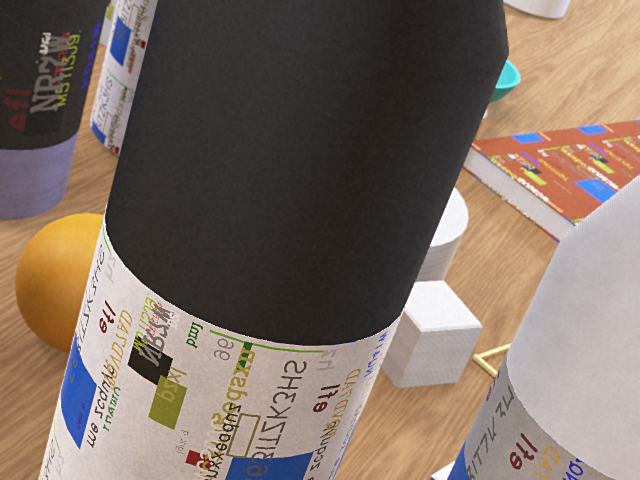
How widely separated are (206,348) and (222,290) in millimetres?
18

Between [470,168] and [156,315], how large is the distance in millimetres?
512

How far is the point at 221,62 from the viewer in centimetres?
27.9

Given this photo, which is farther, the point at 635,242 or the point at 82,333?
the point at 82,333

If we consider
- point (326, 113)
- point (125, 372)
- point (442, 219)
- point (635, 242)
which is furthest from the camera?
point (442, 219)

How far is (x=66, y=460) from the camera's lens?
1.168 feet

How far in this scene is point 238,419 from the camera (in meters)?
0.322

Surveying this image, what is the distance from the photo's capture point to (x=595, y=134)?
87.8cm

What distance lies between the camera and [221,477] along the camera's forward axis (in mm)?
333

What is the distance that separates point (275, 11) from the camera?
0.271 metres

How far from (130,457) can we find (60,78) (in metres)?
0.277

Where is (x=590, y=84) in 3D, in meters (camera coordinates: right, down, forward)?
(0.223, -0.128, 1.016)

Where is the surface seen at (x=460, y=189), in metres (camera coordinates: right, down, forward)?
(0.089, -0.032, 0.777)

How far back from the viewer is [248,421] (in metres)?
0.323

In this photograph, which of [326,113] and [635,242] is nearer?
[326,113]

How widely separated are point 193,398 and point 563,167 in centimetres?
53.6

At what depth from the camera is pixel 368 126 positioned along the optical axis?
28.0 centimetres
